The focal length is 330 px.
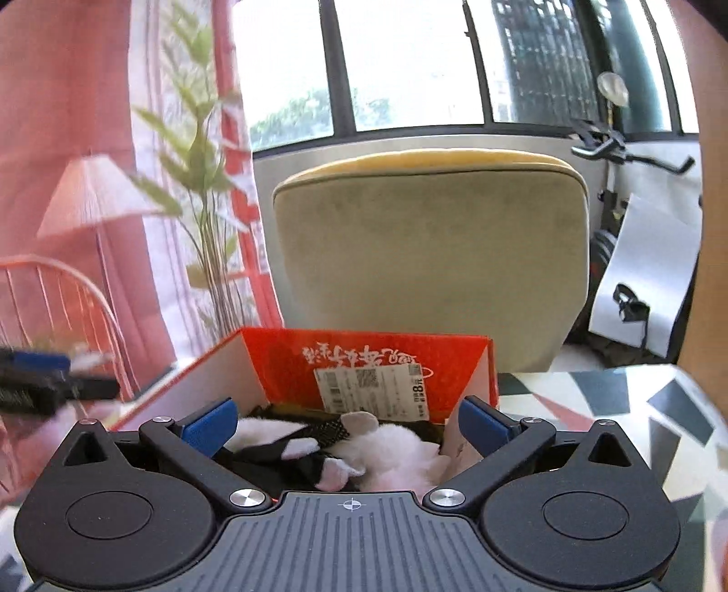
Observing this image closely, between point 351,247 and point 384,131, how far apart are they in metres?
1.393

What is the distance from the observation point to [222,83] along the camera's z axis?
2.213ft

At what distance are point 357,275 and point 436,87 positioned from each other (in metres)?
1.522

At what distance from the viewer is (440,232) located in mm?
363

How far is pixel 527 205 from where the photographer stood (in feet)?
1.052

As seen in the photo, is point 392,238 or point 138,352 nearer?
point 392,238

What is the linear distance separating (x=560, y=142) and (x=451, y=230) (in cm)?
150.1

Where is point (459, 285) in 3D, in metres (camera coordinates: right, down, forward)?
(0.139, -0.042, 0.404)

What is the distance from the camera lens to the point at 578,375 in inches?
16.94

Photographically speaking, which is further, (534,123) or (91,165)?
(534,123)

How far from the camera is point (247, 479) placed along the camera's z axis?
23.2 centimetres

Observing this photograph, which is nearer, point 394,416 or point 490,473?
point 490,473

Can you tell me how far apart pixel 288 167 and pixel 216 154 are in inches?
36.33

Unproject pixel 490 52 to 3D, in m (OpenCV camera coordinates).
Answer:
(0.753, -1.399, 1.250)

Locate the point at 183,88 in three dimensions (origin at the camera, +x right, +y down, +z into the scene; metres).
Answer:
(-0.367, -0.520, 0.568)

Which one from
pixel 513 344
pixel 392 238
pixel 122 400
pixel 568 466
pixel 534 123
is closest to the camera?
pixel 568 466

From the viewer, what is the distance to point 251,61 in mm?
1465

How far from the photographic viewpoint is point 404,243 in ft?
1.266

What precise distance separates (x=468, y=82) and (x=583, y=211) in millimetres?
1513

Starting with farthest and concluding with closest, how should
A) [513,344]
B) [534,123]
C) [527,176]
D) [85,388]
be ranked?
[534,123] > [513,344] > [527,176] > [85,388]

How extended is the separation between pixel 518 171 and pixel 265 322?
2.487ft

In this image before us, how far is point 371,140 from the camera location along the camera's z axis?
4.768 ft

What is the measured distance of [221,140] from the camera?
71.4 centimetres
